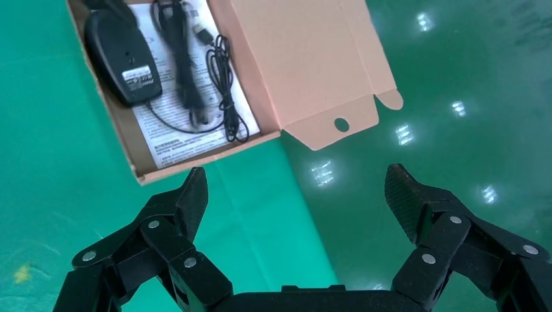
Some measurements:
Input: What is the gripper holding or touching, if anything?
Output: Nothing; its jaws are open.
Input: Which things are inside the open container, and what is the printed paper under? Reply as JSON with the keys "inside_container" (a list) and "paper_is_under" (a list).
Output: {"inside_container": ["black device with a white label", "black cables", "printed paper"], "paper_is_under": ["black device with a white label", "black cables"]}
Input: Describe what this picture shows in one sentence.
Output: Open black gripper jaws are seen in front of an open cardboard box holding a black device, black cables and a printed sheet, with a green surface and a shiny darker green floor below.
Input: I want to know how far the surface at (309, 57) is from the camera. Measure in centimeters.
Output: 40.8
